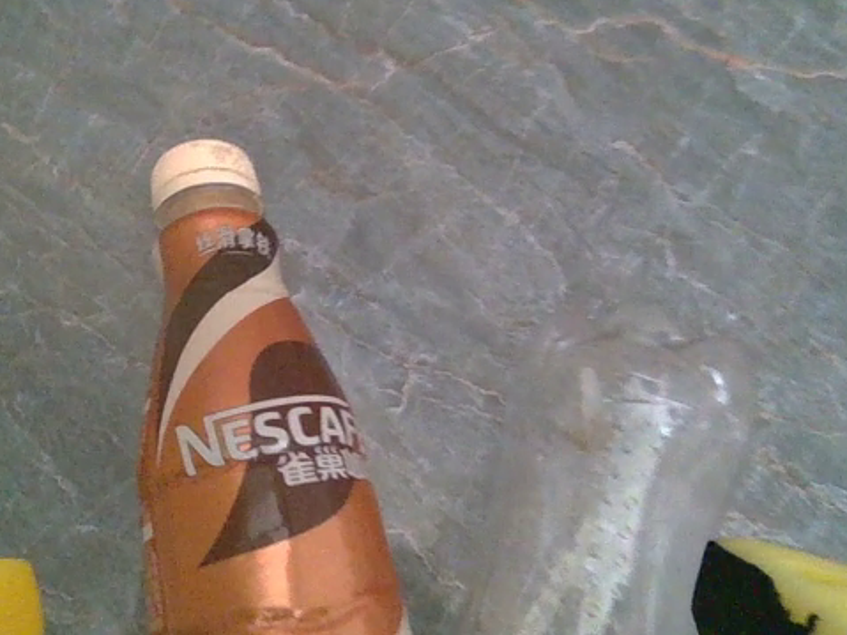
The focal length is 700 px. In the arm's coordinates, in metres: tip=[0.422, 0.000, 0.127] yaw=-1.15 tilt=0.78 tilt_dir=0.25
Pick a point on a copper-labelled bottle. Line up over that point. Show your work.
Copper-labelled bottle: at (260, 497)
Going straight down, the gripper lands at: (326, 569)
Error right in the image ≈ -0.014 m
Error up in the image ≈ 0.014 m
Image right, in the arm's axes = (cos(yaw), sin(yaw)) = (cos(-1.15), sin(-1.15)) = (0.408, -0.913)
Image up, in the arm's axes = (-sin(yaw), cos(yaw)) = (0.913, 0.408)
Move = error right · image right + error up · image up = -0.014 · (0.408, -0.913) + 0.014 · (0.913, 0.408) = (0.007, 0.018) m
New position = tip + move = (0.422, 0.000) + (0.007, 0.018) = (0.429, 0.018) m
Length of the move = √(0.007² + 0.018²) = 0.019 m
Lined up before moving (within 0.02 m)? 0.019 < 0.02, so yes
